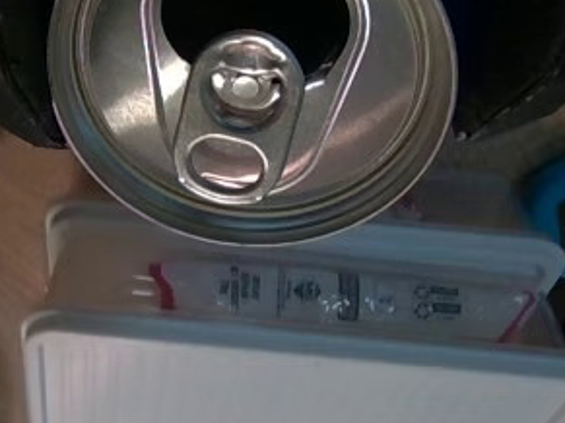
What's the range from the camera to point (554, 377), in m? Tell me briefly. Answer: The range from the camera to point (554, 377) is 0.284 m.
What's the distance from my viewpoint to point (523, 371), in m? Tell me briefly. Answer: Measured from the camera, point (523, 371) is 0.284 m away.
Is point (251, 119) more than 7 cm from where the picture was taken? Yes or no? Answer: Yes
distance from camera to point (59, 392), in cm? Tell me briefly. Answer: Measured from the camera, point (59, 392) is 28.1 cm away.
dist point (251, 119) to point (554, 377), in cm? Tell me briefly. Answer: Between point (251, 119) and point (554, 377), the distance is 22.8 cm.
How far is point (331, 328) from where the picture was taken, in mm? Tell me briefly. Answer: Along the camera's viewing axis, point (331, 328) is 279 mm out.
